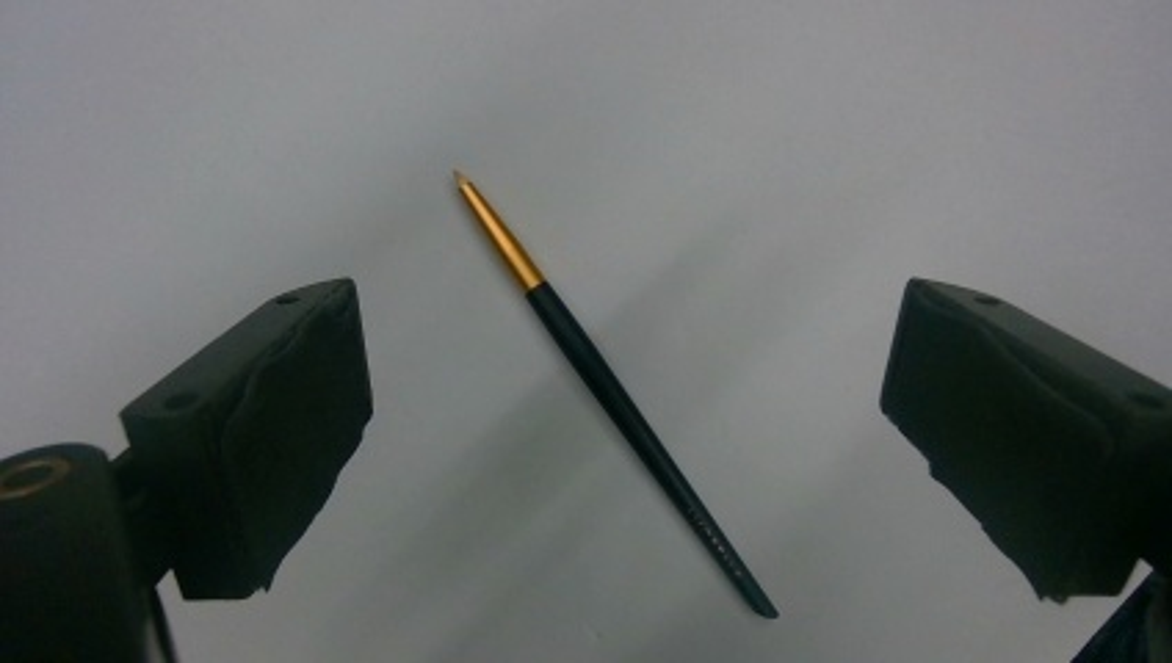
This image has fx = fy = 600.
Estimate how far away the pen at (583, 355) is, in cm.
16.5
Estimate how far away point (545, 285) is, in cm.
16.5
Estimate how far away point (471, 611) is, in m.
0.16
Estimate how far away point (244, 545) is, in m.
0.07
